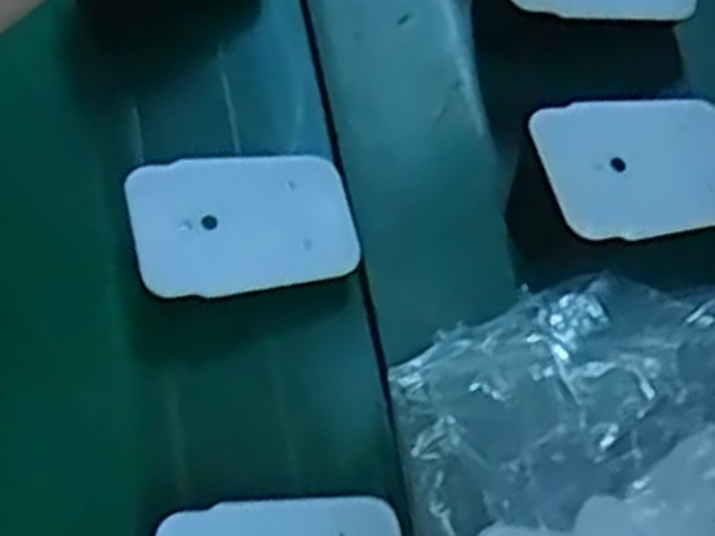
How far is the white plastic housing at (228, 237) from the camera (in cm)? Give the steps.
Edges: (131, 240), (350, 207)
Actual size ≈ 6.9 cm
Apparent size = √((350 − 131)² + (240 − 207)²) = 221 px
Focal length ≈ 1090 px
Distance = focal length × actual size ÷ apparent size = 1090 × 6.9 ÷ 221 = 34.0 cm
